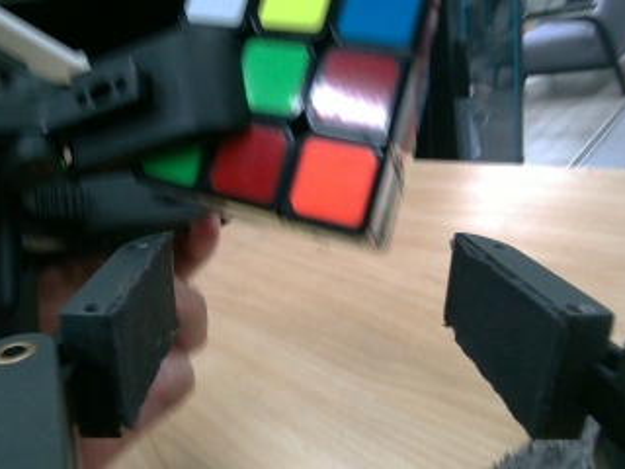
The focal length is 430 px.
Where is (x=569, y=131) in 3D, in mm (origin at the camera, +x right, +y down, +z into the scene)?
(1297, -522, 2261)

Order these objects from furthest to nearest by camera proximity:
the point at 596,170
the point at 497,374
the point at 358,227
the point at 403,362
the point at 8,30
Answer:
the point at 596,170, the point at 403,362, the point at 8,30, the point at 497,374, the point at 358,227

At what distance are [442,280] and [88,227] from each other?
0.270 m

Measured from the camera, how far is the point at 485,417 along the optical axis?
0.228 metres

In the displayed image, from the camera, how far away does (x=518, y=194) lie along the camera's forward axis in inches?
17.49

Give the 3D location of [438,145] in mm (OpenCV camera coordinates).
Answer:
(416, -297, 1456)

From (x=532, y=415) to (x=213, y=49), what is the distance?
94 mm

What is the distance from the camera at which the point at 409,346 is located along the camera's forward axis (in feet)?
0.932

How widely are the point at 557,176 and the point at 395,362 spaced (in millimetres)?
308

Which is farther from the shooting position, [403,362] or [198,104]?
[403,362]

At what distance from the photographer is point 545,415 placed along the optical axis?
8.9 cm

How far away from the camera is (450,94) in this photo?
1.363 m

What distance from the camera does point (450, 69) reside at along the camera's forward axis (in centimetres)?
133.0

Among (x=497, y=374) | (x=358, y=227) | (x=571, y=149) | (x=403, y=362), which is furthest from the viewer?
(x=571, y=149)

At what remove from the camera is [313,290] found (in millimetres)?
368

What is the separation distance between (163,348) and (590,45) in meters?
3.081

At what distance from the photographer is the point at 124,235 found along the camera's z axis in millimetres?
151

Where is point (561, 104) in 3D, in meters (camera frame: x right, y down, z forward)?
(1.505, -0.791, 2.702)

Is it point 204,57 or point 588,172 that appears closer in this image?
point 204,57

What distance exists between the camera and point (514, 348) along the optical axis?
0.096 metres

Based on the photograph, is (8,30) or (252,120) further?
(8,30)

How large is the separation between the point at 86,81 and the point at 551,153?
2305mm

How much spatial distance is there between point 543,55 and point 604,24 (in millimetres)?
301
